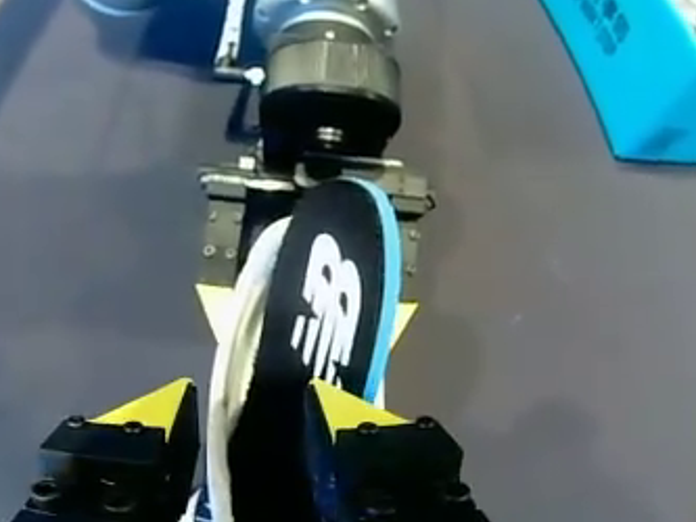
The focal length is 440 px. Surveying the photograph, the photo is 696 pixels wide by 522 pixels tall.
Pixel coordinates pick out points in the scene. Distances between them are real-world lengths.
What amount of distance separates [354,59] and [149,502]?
176 mm

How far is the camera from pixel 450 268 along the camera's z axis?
0.298 metres

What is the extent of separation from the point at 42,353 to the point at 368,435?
0.848ft

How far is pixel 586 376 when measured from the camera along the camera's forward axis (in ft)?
0.942

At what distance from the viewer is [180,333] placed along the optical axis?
10.35 inches

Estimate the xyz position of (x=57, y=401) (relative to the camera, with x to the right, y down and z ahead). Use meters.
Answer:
(-0.187, 0.100, 0.236)

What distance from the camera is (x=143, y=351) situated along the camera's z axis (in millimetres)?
256

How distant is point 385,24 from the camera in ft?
0.792

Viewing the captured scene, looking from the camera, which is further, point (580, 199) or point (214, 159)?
point (580, 199)

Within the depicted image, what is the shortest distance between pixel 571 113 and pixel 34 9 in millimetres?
570

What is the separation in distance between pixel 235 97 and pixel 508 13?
0.304 meters

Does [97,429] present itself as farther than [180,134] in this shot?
No

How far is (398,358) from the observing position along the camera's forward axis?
0.277 meters

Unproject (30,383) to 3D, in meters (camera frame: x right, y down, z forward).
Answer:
(-0.211, 0.091, 0.236)

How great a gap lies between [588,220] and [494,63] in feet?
0.533

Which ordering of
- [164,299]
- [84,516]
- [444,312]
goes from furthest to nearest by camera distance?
[444,312] → [164,299] → [84,516]

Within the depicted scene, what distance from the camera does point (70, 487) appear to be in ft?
0.210

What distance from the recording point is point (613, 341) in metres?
0.298

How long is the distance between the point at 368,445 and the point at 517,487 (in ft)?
0.768

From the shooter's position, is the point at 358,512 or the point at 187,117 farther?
the point at 187,117

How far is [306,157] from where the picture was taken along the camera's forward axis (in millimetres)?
232

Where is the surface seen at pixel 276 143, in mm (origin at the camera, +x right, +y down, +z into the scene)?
(-36, -61, 220)

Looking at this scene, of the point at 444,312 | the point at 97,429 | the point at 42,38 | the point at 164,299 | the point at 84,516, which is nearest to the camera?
the point at 84,516
